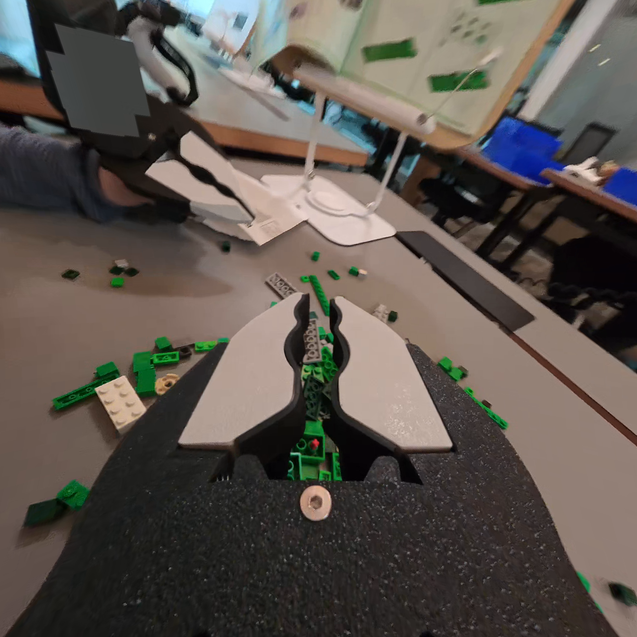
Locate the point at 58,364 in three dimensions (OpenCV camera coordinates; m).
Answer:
(-0.169, 0.030, 0.174)

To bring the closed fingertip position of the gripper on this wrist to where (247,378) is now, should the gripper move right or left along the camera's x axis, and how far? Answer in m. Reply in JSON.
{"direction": "left", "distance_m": 0.022}

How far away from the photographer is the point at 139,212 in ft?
1.017

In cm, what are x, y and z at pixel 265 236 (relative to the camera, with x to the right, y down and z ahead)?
(-6.4, -10.0, 32.7)

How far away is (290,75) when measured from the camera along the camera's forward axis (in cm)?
38.7

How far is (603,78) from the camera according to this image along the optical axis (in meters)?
2.512

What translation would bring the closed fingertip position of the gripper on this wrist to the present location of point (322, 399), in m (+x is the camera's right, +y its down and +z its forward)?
(0.003, 0.071, 0.060)

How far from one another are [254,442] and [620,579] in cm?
29.3

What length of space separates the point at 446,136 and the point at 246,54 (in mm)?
858

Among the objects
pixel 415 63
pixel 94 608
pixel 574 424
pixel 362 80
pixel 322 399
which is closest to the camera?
pixel 94 608

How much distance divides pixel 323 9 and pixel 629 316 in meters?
1.879

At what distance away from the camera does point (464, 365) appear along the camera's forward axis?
11.54 inches

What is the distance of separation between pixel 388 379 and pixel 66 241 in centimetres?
31.7

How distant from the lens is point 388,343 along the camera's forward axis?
94 millimetres

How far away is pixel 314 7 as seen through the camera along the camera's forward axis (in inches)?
11.92

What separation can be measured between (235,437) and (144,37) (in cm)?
64.7

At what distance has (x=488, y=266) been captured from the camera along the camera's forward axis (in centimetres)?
51.5

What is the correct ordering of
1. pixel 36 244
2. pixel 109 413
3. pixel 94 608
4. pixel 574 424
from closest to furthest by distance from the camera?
pixel 94 608, pixel 109 413, pixel 36 244, pixel 574 424

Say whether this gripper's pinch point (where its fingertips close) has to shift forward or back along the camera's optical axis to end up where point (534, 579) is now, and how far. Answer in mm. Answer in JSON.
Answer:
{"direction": "back", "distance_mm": 102}

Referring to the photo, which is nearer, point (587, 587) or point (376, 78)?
point (587, 587)

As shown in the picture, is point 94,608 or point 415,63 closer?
point 94,608

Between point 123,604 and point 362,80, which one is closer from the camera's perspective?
point 123,604

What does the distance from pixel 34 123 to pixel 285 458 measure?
555mm

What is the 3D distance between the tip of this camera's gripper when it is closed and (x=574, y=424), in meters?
0.323

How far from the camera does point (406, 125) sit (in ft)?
1.135

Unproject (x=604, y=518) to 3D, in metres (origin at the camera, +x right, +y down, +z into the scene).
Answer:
(0.228, 0.159, 0.213)

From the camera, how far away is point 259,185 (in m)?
0.403
